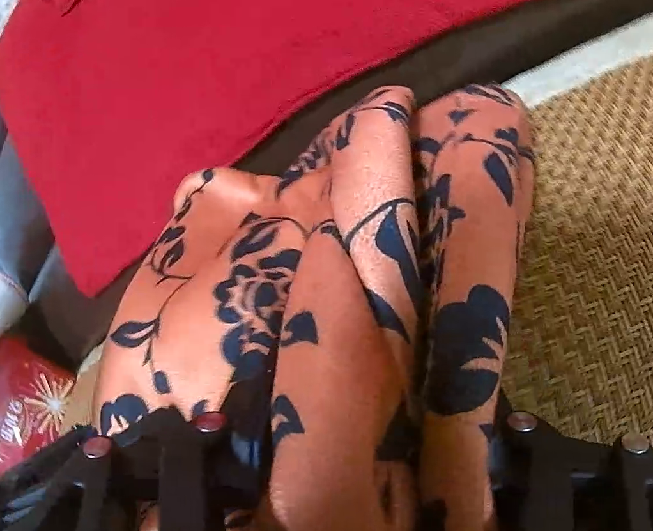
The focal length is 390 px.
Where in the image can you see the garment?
(353, 271)

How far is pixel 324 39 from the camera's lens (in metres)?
0.29

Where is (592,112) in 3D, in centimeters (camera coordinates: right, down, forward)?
(14.9, -8.5, 17.1)

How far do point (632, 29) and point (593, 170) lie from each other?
148 millimetres

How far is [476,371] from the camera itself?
79mm

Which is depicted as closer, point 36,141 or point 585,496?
point 585,496

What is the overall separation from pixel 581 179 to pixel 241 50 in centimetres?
30.5

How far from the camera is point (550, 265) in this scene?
0.505 feet

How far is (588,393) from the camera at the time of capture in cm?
11.7

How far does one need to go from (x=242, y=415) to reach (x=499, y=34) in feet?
1.00

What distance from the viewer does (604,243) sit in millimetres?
138

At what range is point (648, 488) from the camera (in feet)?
0.15

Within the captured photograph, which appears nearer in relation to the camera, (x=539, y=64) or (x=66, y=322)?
(x=539, y=64)

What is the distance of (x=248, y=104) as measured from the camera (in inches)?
13.47

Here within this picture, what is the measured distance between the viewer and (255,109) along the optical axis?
1.121ft

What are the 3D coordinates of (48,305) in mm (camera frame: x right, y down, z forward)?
(-550, 87, 631)

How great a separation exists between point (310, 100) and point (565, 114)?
0.21 meters

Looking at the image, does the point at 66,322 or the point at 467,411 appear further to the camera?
the point at 66,322
